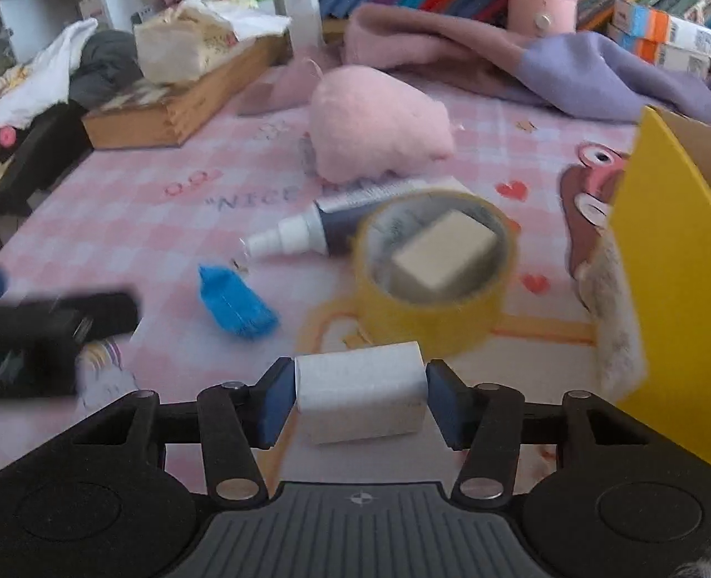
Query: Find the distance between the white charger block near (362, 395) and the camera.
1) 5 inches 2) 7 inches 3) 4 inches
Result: 1
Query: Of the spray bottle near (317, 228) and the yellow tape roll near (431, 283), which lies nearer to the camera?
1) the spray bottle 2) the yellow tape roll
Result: 2
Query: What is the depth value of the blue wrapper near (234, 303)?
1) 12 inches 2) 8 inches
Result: 2
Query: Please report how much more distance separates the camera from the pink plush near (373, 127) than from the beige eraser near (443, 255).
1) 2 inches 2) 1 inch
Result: 1
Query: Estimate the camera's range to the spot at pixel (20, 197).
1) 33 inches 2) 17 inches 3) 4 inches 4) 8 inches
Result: 2
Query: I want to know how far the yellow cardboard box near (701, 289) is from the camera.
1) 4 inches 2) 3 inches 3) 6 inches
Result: 1
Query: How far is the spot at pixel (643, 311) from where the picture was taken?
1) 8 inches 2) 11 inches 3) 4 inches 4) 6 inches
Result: 4
